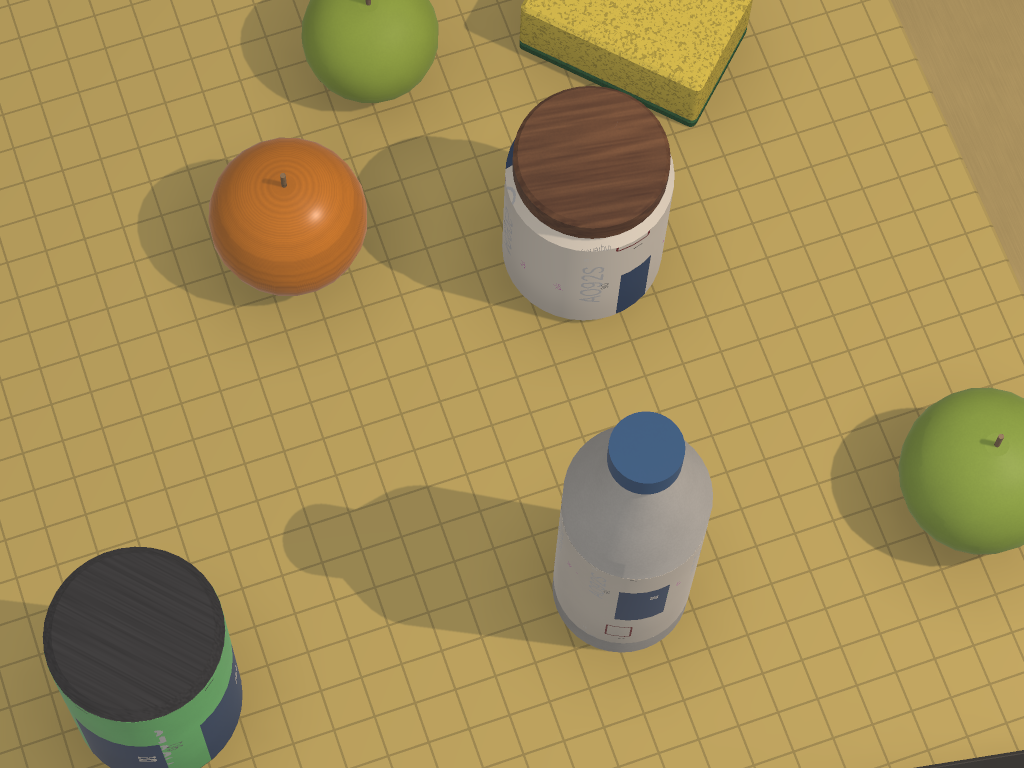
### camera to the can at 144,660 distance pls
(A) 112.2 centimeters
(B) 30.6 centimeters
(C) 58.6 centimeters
A

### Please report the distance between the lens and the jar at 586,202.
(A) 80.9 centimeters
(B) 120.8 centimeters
B

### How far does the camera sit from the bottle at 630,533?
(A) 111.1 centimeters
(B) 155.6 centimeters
A

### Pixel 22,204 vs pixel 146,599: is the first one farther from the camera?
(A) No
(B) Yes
B

